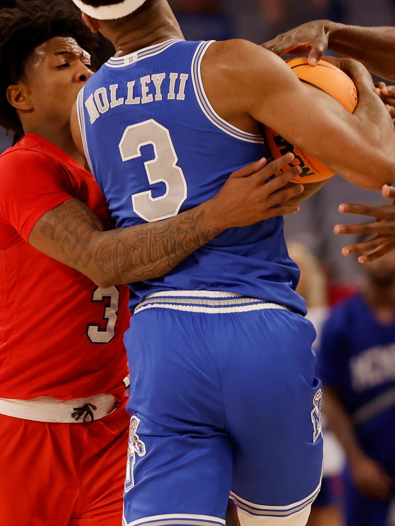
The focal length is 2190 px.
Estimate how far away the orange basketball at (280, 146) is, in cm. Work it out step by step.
Edge pixels: (332, 64), (293, 181)
Real span: about 38.2 cm
Span in pixels = sqrt((332 - 293)^2 + (181 - 64)^2) = 123 px
Depth = focal length * real span / span in pixels = 2190 * 38.2 / 123 = 680.1 cm
